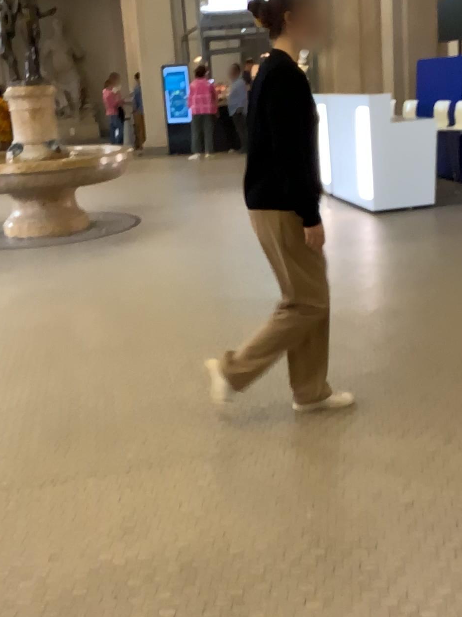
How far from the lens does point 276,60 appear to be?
2.87 metres

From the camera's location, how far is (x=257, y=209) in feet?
10.0

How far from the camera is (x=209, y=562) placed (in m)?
2.44

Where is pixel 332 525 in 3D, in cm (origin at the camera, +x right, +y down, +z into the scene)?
(32, 69, 259)

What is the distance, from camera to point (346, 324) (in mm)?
4548

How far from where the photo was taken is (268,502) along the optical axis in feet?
9.00

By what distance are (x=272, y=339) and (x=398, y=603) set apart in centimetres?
123

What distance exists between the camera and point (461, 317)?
178 inches

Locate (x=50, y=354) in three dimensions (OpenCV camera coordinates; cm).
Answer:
(-99, 25, 437)

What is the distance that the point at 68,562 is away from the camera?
250 centimetres

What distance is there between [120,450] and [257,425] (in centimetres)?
57

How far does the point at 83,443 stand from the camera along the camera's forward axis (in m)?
3.28

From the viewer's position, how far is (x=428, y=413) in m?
3.33

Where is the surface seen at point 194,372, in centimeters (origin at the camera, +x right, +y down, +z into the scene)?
(-18, 32, 396)
